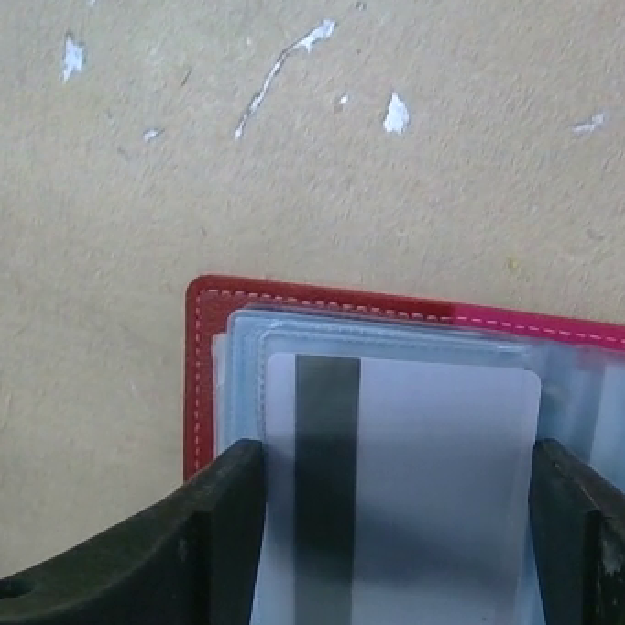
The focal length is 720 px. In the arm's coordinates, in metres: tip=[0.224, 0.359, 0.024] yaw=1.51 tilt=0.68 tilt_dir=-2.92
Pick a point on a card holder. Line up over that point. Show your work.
Card holder: pixel (398, 618)
Spot straight below the gripper: (398, 456)
Error right in the image ~ 0.000 m
Error up in the image ~ -0.037 m
Image right, in the arm's axes = (cos(yaw), sin(yaw)) = (cos(1.51), sin(1.51)) = (0.061, 0.998)
Image up, in the arm's axes = (-sin(yaw), cos(yaw)) = (-0.998, 0.061)
Move = error right * image right + error up * image up = 0.000 * (0.061, 0.998) + (-0.037) * (-0.998, 0.061) = (0.037, -0.002) m
Goal = tip + move = (0.224, 0.359) + (0.037, -0.002) = (0.261, 0.357) m
Distance to move = sqrt(0.037**2 + (-0.002)**2) = 0.037 m
Lined up before moving (within 0.02 m)? 0.037 >= 0.02, so no
